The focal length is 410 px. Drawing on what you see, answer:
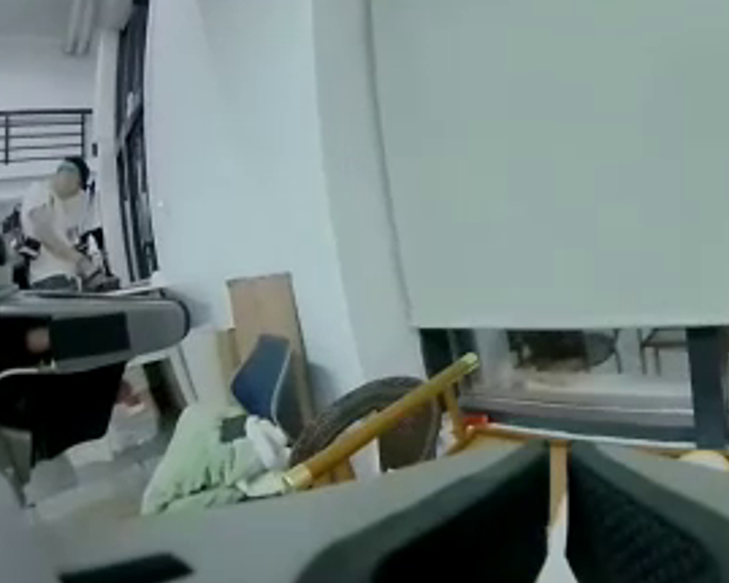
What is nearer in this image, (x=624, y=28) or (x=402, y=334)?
(x=624, y=28)

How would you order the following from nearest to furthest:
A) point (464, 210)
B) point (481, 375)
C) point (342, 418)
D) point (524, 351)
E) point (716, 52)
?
point (716, 52) → point (464, 210) → point (342, 418) → point (481, 375) → point (524, 351)

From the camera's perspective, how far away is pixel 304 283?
148.6 centimetres

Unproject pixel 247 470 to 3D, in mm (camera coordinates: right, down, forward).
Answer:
(-353, 499, 1225)

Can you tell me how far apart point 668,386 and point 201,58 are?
257.9 centimetres

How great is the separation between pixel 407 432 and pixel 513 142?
806 millimetres

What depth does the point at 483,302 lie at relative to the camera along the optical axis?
3.712 feet

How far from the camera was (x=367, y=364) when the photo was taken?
4.369ft

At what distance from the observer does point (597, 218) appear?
0.81 meters

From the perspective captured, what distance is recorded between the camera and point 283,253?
157.8 centimetres

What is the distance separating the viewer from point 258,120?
1582 mm

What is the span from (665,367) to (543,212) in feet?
2.56

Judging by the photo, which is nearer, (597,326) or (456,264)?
(597,326)

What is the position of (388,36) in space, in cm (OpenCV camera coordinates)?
(2.2, -81.6, 123.1)

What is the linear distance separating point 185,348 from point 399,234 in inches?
55.72

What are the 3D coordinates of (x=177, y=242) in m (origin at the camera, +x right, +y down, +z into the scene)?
(-1.201, -0.283, 2.779)

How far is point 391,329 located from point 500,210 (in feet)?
1.81

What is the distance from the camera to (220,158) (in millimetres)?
1955

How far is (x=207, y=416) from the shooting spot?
1.51 m

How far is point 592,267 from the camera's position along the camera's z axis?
84.4 centimetres

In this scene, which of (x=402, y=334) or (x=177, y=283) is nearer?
(x=402, y=334)

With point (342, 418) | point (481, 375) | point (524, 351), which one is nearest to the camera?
point (342, 418)

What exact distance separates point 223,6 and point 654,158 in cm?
204.5
